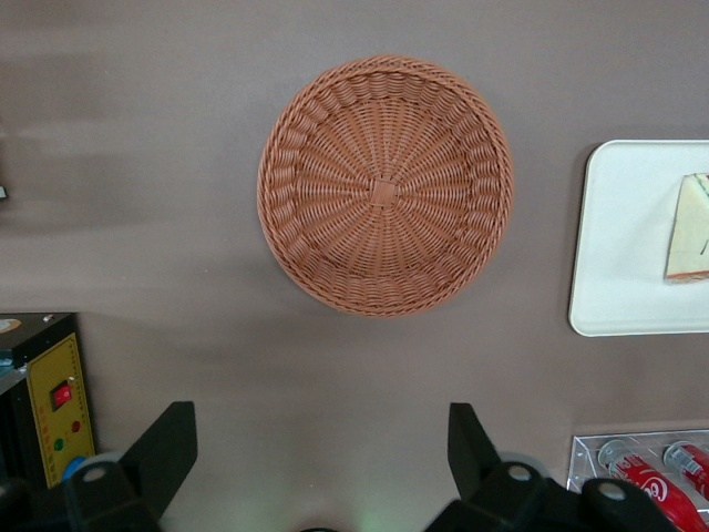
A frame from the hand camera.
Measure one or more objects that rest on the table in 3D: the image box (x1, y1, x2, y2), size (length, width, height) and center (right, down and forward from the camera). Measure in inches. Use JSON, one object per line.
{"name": "round wicker basket", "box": [258, 55, 513, 317], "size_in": [11.2, 11.1, 2.4], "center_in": [1.4, -3.4, 20.3]}

